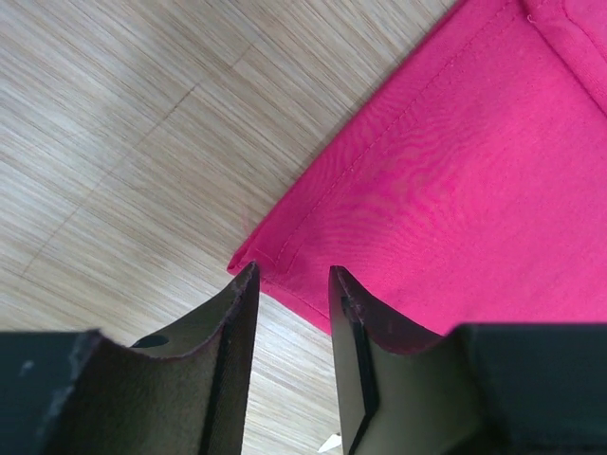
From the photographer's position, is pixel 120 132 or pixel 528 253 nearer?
pixel 120 132

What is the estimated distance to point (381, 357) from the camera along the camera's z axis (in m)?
0.065

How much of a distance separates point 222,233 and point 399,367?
0.372ft

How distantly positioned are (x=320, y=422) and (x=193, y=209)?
0.136 m

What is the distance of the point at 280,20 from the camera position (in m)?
0.131

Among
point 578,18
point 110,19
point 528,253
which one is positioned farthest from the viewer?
point 528,253

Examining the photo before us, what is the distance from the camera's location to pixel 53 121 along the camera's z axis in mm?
130

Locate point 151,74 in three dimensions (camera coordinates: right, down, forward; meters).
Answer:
(-0.054, -0.054, 0.130)

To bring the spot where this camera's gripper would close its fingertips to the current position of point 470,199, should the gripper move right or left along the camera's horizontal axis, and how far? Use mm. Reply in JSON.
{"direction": "right", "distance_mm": 79}

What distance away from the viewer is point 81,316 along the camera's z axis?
0.515ft

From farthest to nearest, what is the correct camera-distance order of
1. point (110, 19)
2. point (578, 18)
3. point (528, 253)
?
point (528, 253), point (578, 18), point (110, 19)

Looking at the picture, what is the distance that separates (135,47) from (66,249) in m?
0.081

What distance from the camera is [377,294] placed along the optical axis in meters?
0.178

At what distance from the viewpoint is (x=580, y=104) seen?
161 millimetres

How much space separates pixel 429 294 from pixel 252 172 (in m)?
0.105

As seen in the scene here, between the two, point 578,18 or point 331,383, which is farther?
point 331,383

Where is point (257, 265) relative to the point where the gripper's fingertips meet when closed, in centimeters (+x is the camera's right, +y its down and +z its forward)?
(-1.6, -0.3, 0.5)

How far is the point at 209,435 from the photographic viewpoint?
0.232 feet

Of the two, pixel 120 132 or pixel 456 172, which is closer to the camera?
pixel 120 132

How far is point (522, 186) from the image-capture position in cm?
17.1

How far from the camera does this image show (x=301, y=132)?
146 millimetres

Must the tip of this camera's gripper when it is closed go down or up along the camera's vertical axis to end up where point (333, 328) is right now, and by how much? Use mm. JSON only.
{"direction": "down", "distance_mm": 19}

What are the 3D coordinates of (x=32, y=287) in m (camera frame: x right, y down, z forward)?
(-0.110, 0.024, 0.149)

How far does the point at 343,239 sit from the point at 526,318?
0.390 ft

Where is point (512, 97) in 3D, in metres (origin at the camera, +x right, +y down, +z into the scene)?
(0.088, -0.056, 0.155)

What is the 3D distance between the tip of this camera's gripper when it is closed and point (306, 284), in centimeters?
2.2

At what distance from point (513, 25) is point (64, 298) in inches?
8.32
